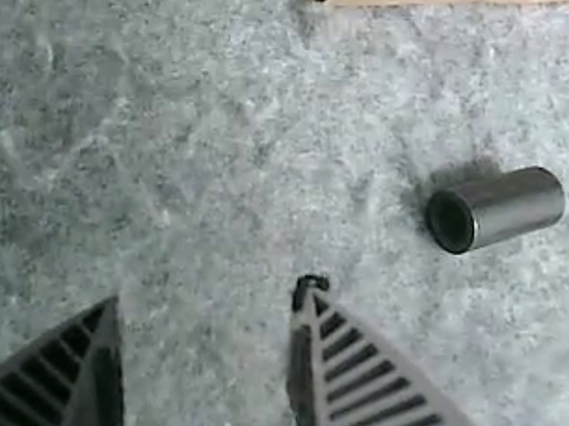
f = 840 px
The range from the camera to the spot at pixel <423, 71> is 25.5 cm.
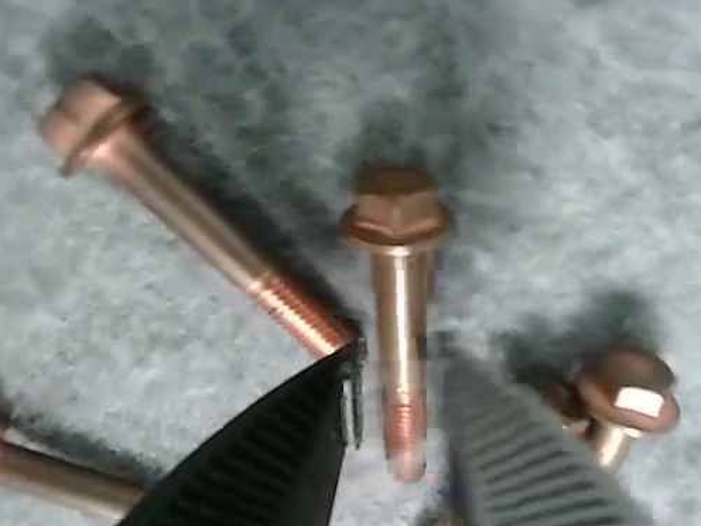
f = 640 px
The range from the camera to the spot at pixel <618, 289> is 12.2 cm.
